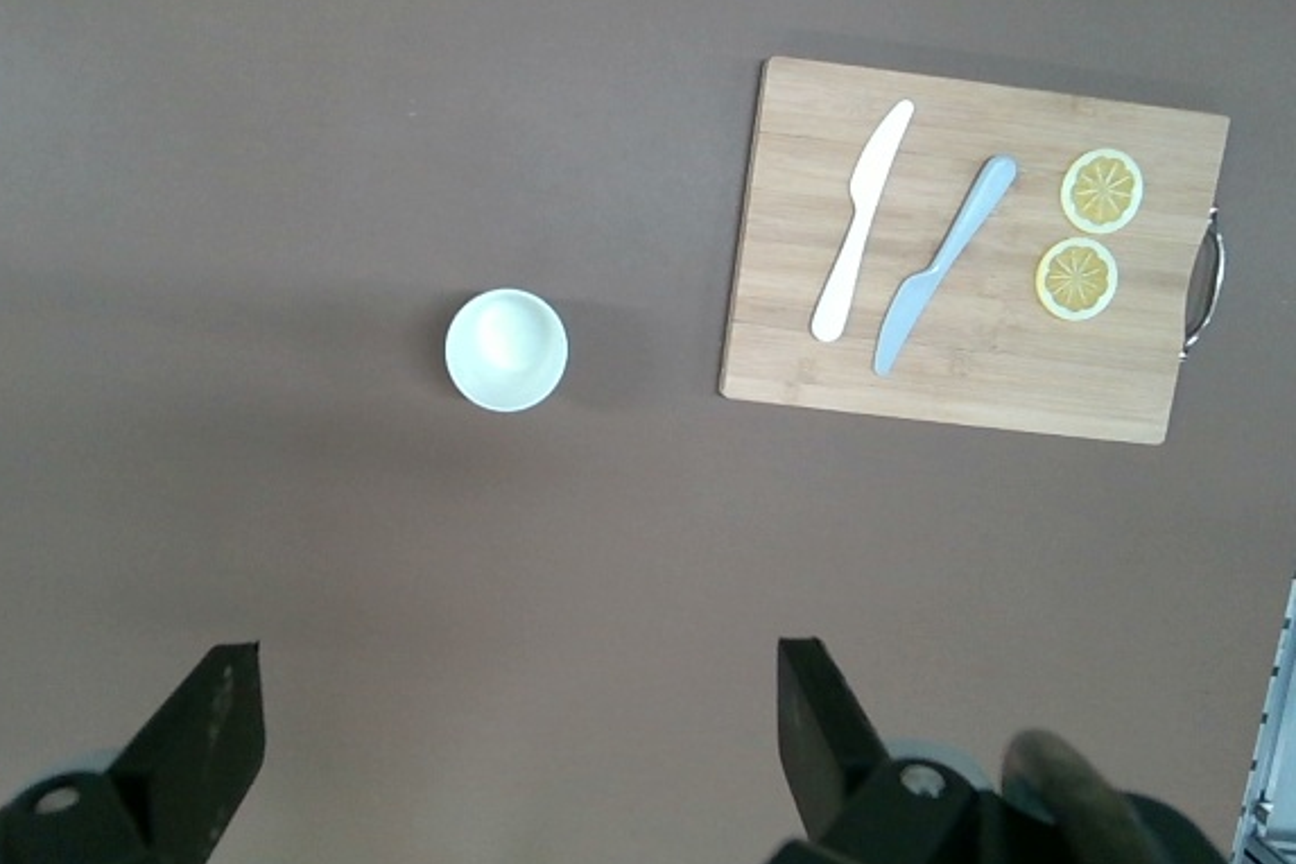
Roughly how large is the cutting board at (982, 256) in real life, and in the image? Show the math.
Actual size ≈ 33.1 cm
Edges: (743, 225), (1187, 284)
Apparent size = sqrt((1187 - 743)^2 + (284 - 225)^2) = 448 px
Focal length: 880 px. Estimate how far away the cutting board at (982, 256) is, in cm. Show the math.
Depth = focal length * actual size / apparent size = 880 * 33.1 / 448 = 65.0 cm
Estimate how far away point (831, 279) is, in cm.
61.6
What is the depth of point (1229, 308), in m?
0.642
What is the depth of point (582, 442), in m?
0.640
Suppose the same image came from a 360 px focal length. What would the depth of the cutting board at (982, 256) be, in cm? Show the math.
Depth = focal length * actual size / apparent size = 360 * 33.1 / 448 = 26.6 cm
